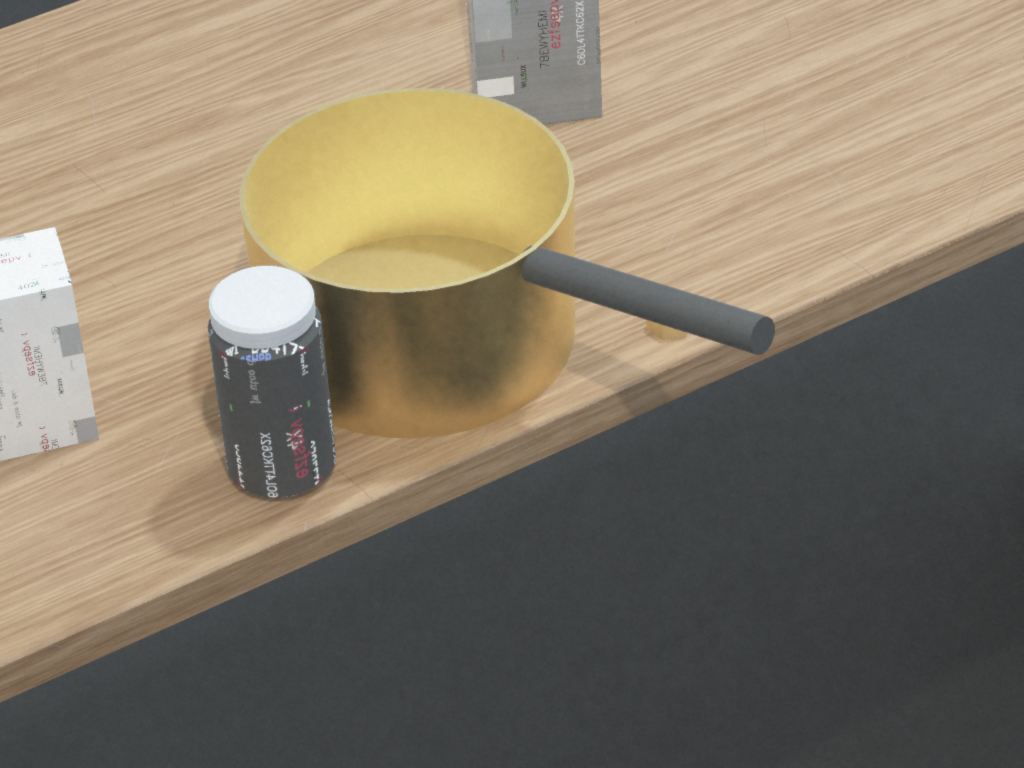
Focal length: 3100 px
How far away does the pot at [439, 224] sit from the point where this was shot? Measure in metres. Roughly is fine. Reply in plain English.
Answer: It's about 2.0 m away.
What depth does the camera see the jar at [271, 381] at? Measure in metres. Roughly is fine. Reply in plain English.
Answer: Approximately 1.7 m.
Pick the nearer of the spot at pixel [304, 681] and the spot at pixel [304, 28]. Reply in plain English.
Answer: The spot at pixel [304, 28] sits closer.
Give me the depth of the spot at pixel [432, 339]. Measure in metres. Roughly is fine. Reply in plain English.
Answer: Approximately 1.8 m.
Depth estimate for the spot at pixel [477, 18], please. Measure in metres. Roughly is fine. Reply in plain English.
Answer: Its depth is about 2.0 m.
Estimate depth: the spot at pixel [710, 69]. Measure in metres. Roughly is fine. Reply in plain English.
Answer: I'd say 2.1 m.
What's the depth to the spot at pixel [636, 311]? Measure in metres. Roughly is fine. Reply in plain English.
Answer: I'd estimate 1.7 m.
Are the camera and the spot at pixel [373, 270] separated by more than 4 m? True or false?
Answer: false
